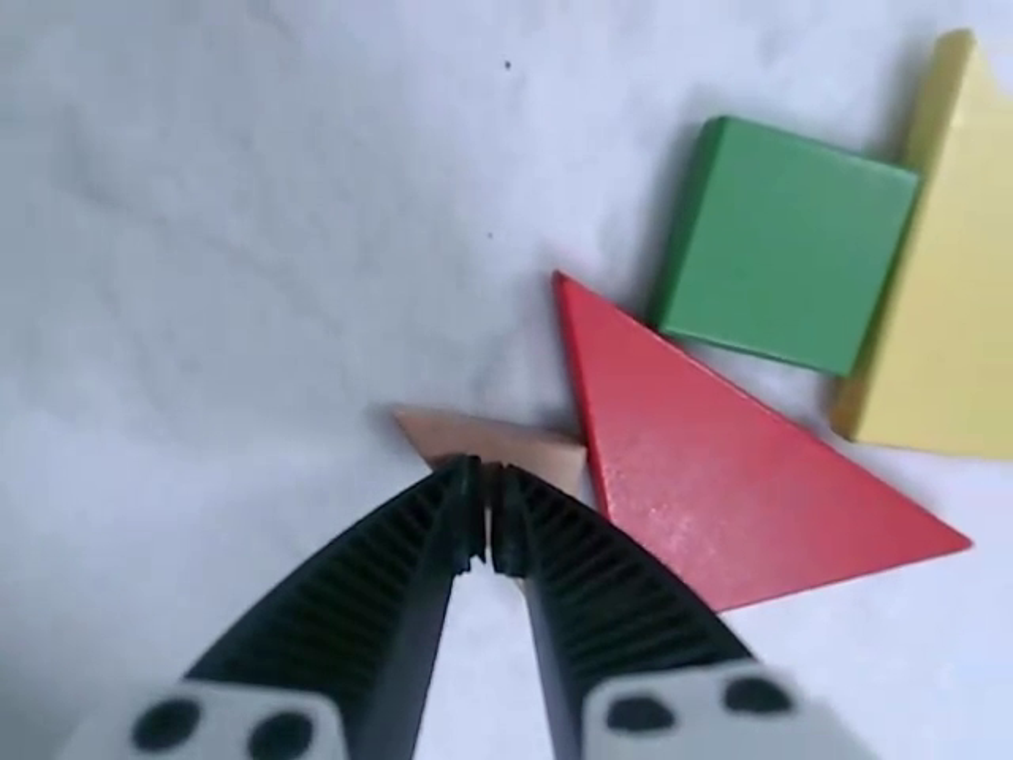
the green square real width: 0.036 metres.
the little tan triangle at (499, 448) distance from the green square at (784, 244): 0.057 metres.
